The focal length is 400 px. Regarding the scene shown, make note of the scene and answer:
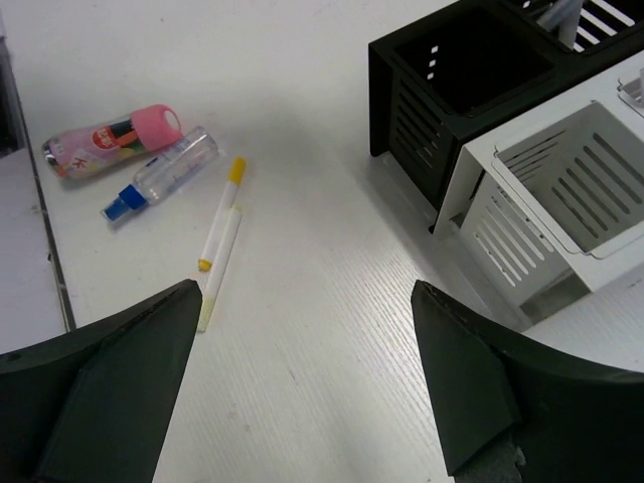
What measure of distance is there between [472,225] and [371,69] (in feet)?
0.47

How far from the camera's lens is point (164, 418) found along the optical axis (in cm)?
11.9

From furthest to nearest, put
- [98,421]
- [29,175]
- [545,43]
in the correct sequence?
[29,175] > [545,43] > [98,421]

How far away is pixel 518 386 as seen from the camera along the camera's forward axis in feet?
0.24

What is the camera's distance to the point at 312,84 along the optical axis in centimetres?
44.7

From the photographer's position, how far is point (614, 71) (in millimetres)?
246

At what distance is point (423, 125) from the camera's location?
286mm

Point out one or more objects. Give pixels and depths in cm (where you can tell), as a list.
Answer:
- black container (453, 101)
- pink tube (111, 136): 39.9 cm
- pens (219, 242): 37.4 cm
- clear tube (166, 173)

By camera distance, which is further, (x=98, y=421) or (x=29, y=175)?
(x=29, y=175)

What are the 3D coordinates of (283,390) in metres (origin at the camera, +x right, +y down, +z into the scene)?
(-0.031, 0.114, 0.313)

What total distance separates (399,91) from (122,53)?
1.349 feet

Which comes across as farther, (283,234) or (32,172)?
(32,172)

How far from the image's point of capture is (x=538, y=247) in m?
0.23

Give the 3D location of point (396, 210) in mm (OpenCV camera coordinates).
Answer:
(70, -34, 368)

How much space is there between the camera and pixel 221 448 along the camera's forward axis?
301 millimetres

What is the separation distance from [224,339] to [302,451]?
10.9 cm

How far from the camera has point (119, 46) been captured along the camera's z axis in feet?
1.70

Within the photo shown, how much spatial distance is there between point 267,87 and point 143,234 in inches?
8.53
